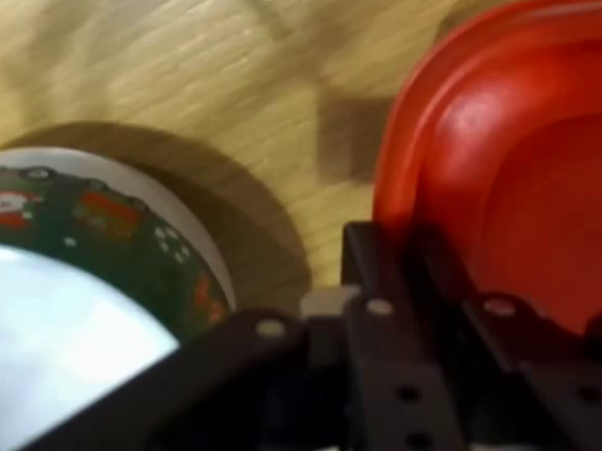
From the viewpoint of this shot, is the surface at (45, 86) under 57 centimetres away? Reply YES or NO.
YES
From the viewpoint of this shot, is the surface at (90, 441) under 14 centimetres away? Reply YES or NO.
YES
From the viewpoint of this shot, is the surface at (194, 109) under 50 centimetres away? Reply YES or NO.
YES
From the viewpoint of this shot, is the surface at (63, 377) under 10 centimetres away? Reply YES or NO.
NO
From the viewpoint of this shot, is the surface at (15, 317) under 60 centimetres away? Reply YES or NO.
YES
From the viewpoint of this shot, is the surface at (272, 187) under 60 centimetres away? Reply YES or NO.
YES
